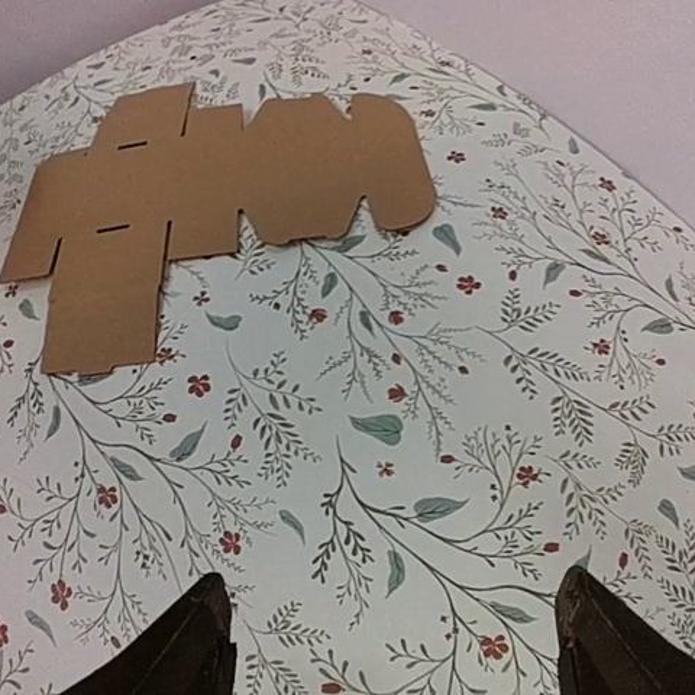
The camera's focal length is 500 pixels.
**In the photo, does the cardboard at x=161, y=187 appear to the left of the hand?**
yes

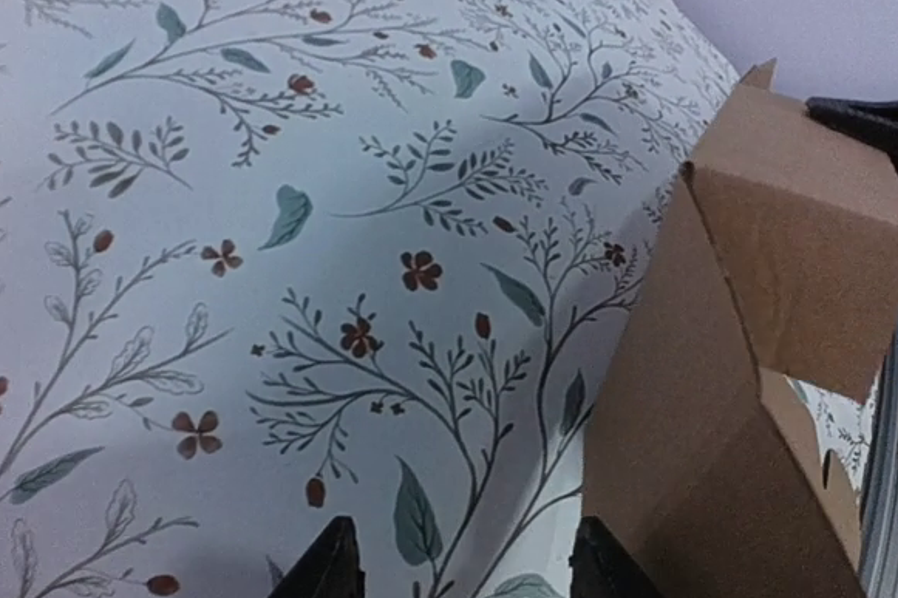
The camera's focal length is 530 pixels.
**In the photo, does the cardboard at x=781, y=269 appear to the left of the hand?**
no

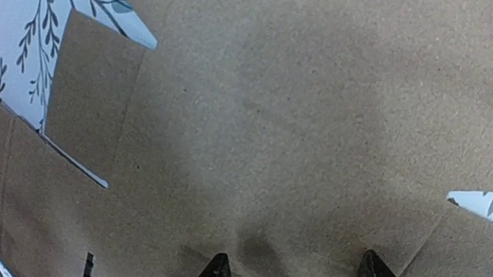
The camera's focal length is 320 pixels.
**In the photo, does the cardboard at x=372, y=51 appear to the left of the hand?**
no

